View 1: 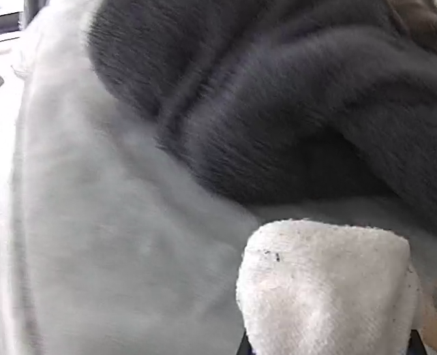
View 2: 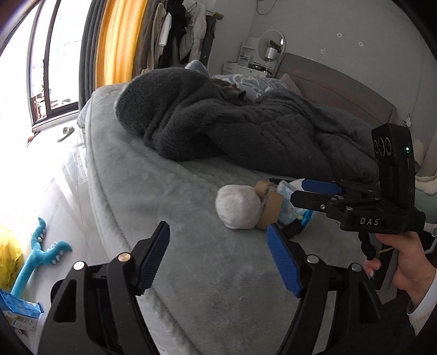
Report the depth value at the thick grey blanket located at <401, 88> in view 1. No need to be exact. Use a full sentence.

The depth of the thick grey blanket located at <401, 88> in view 1 is 22 cm.

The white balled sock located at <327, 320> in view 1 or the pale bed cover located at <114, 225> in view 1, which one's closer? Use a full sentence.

Between the pale bed cover located at <114, 225> in view 1 and the white balled sock located at <327, 320> in view 1, the one more in the foreground is the white balled sock.

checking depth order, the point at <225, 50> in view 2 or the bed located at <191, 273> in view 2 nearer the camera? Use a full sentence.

In the comparison between the point at <225, 50> in view 2 and the bed located at <191, 273> in view 2, the closer to the camera is the bed located at <191, 273> in view 2.

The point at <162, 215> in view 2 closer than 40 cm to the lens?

yes

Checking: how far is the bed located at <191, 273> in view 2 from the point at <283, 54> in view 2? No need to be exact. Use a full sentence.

In the real scene, the bed located at <191, 273> in view 2 and the point at <283, 54> in view 2 are separated by 244 cm, point to point.

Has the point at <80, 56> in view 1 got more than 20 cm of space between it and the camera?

yes

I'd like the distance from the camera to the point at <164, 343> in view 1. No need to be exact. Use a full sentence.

The distance between the lens and the point at <164, 343> in view 1 is 18 cm.

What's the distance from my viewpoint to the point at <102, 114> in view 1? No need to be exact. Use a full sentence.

The point at <102, 114> in view 1 appears at a camera distance of 36 cm.

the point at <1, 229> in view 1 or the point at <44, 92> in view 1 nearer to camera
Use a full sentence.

Of the two, the point at <1, 229> in view 1 and the point at <44, 92> in view 1, the one nearest the camera is the point at <1, 229> in view 1.

